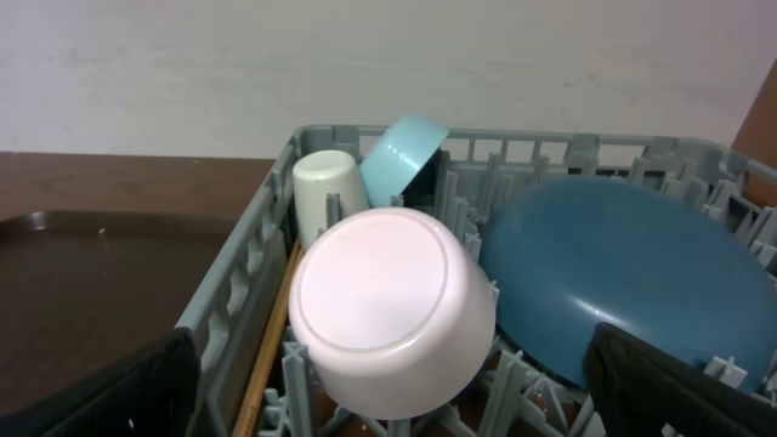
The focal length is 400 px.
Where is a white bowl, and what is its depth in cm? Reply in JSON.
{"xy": [392, 307], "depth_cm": 18.1}
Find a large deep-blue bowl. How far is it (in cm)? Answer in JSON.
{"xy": [602, 254], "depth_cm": 26.2}
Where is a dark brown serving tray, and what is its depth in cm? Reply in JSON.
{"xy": [103, 271], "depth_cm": 37.0}
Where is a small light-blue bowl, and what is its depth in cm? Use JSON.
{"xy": [410, 140], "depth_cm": 38.4}
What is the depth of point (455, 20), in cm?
52.1
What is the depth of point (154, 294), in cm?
34.8
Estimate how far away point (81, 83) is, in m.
0.57
